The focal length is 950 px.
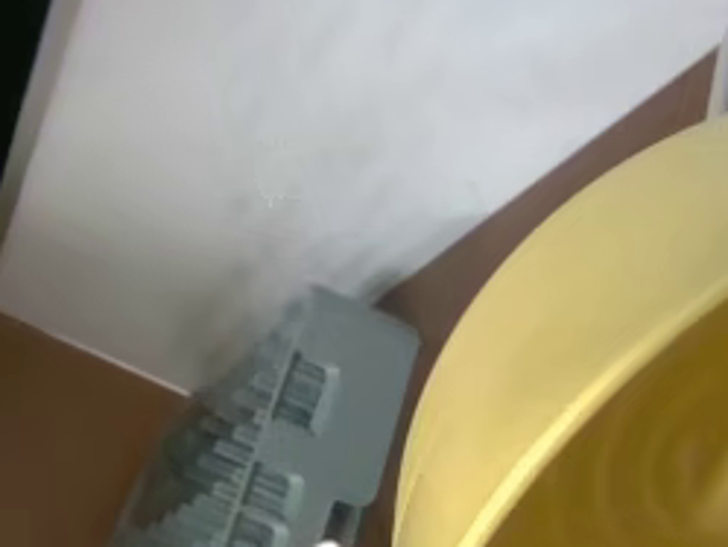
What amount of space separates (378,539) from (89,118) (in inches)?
17.41

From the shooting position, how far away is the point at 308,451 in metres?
0.726

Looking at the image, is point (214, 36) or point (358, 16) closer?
point (358, 16)

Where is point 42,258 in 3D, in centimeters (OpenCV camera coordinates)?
(-36.9, -1.7, 109.9)

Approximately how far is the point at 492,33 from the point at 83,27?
32.7cm

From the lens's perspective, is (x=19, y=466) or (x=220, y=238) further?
(x=19, y=466)

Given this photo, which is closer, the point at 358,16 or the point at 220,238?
the point at 358,16

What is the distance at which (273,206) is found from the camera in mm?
873

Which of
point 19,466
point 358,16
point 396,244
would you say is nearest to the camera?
point 358,16

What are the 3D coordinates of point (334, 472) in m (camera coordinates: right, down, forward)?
(-0.022, 0.152, 0.726)

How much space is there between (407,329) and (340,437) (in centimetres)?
11.9

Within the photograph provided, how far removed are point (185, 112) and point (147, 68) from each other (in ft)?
0.166

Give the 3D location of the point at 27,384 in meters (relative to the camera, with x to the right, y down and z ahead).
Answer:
(-0.427, 0.142, 1.217)

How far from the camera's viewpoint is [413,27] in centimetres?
64.2

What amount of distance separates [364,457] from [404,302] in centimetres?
19.0

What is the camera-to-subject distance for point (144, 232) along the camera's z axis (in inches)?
38.66

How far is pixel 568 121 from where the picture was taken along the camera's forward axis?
672 mm

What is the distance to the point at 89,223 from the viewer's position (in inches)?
39.45

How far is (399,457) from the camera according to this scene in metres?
0.739

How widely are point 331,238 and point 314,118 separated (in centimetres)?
16.6

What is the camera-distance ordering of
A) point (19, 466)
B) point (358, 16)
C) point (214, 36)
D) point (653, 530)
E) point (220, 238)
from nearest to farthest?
point (653, 530)
point (358, 16)
point (214, 36)
point (220, 238)
point (19, 466)

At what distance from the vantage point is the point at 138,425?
1.246 meters

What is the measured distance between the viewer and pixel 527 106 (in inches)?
26.49
